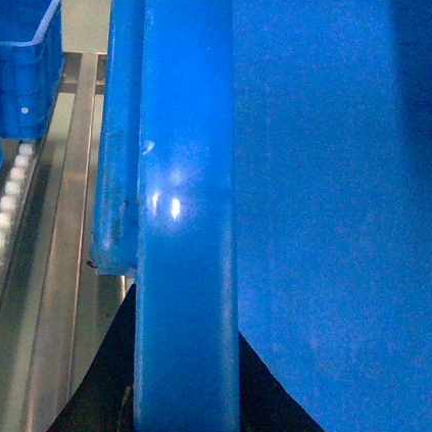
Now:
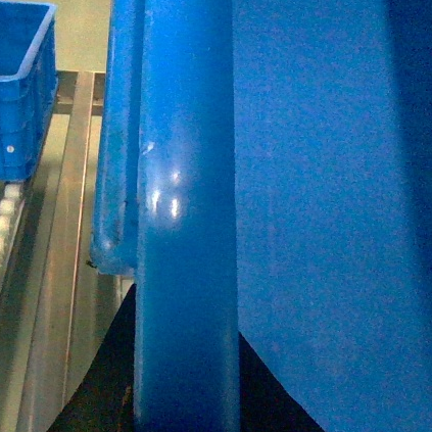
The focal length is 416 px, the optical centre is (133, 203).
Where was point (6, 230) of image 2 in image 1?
[21, 180]
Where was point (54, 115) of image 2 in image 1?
[60, 94]
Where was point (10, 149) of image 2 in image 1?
[25, 110]
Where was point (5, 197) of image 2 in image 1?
[20, 154]
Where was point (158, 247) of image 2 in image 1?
moved
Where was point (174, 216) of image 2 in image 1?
moved
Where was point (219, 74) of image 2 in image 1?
moved
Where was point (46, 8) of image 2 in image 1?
out of view
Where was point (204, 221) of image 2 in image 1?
moved
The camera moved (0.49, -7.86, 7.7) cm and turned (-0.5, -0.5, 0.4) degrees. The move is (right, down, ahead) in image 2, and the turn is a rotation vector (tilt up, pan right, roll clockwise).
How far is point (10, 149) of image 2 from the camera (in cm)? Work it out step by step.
In image 1: (25, 110)
Lens distortion: small
Corrected for the turn = (25, 110) rotated by (0.5, 0.5, -0.4) degrees = (28, 107)
Shift in y = 107 - 149 = -42 px
Pixels from centre = 107 - 203 = -96 px
Depth = (focal length * move down - pixels from centre * move ahead) / shift = (416 * (-7.86) - (-96) * 7.7) / (-42) = (-3269.76 - (-739.2)) / (-42) = -2530.56 / (-42) = 60.3 cm
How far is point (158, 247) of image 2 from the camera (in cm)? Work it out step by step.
In image 1: it moved, so can't triangulate
Estimated depth ≈ 6.4 cm
